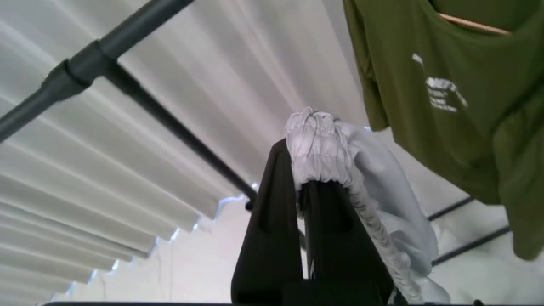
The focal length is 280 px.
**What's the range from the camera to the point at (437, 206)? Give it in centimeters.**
108.4cm

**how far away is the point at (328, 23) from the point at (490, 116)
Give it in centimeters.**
74.0cm

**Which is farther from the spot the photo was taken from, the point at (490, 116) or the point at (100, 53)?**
the point at (490, 116)

